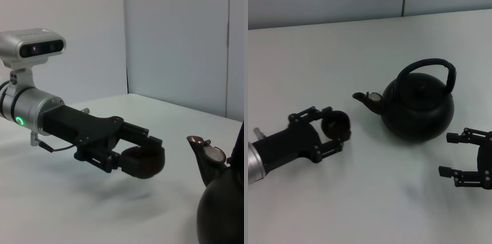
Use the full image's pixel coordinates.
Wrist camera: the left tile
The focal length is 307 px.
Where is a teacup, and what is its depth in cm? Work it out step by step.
Pixel: (144, 160)
Edges: (141, 146), (141, 179)
Apparent span = 179 - 146 = 33 px
Actual span: about 3.8 cm
Distance from the camera = focal length * actual span / apparent span = 307 * 3.8 / 33 = 35.4 cm
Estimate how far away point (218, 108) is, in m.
0.72
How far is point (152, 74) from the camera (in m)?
0.90
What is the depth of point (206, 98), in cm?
74.2
